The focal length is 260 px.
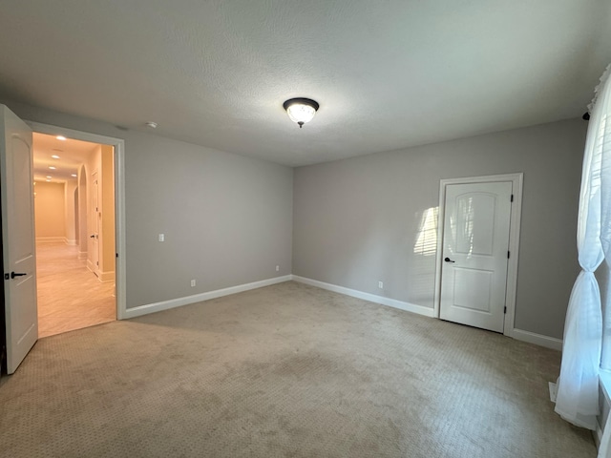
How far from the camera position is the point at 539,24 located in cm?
154

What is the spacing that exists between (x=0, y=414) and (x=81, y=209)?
7.76 metres

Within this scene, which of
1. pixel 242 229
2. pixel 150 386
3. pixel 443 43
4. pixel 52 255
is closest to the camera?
pixel 443 43

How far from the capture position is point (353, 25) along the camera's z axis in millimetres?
1574

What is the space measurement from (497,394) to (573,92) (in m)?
2.78

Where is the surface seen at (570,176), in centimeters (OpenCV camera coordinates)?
(302, -59, 294)

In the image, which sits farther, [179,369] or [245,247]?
[245,247]

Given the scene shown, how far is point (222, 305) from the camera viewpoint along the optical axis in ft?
14.0

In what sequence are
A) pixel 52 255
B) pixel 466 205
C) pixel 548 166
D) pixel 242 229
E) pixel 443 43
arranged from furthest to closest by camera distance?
pixel 52 255 → pixel 242 229 → pixel 466 205 → pixel 548 166 → pixel 443 43

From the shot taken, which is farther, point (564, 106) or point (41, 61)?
point (564, 106)

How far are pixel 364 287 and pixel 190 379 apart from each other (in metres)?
3.28

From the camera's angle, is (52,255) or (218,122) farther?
(52,255)

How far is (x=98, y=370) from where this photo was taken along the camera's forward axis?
2.44 metres

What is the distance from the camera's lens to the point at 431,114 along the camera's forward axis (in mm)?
2875

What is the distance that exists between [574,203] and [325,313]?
3.37m

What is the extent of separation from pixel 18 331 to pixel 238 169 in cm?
357

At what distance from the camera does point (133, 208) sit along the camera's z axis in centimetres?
370

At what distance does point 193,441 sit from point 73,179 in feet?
40.0

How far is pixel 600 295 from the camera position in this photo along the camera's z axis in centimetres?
212

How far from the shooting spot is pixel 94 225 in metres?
5.97

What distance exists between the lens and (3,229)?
7.56ft

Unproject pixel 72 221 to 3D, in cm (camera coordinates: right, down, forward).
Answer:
(-954, -29, 1055)

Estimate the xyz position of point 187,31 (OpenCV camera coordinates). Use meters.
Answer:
(-0.76, -1.27, 1.67)
